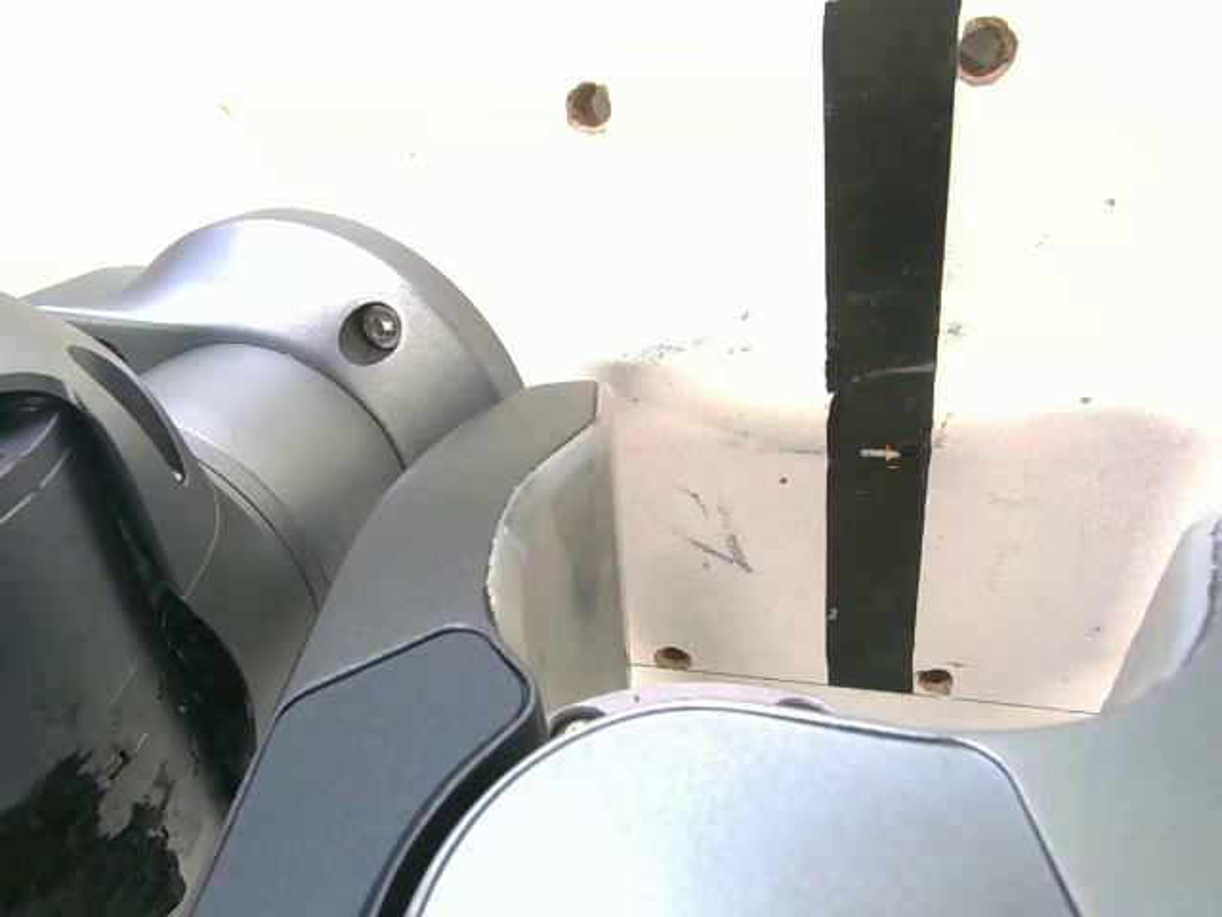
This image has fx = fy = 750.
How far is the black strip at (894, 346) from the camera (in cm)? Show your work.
Actual size ≈ 2.0 cm
Endpoints: (827, 346), (936, 346)
Size in pixels = 936 - 827 = 109 px
Depth = focal length × actual size / size in pixels = 750 × 2.0 / 109 = 13.8 cm
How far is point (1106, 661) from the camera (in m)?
0.16
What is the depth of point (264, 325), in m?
0.15
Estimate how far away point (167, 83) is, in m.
0.15
